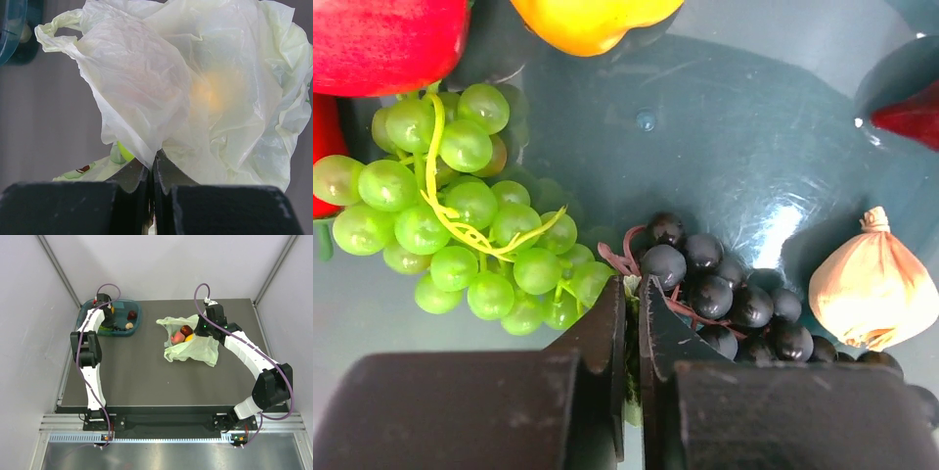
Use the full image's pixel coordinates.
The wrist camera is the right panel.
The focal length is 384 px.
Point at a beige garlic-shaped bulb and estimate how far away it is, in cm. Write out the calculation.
Location: (872, 293)
Edge pixels: (821, 324), (914, 256)
Size in pixels = √((914 - 821)² + (324 - 256)²) = 115 px
Real size ≈ 4.6 cm
Distance from the camera = focal length × real size / size in pixels = 384 × 4.6 / 115 = 15.4 cm
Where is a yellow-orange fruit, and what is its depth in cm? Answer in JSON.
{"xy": [592, 20], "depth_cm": 11.0}
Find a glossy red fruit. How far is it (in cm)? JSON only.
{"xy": [382, 39], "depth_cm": 9.7}
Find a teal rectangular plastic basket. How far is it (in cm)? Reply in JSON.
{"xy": [754, 148], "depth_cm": 16.5}
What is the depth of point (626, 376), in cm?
8.9
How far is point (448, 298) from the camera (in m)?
0.154
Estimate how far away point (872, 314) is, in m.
0.150
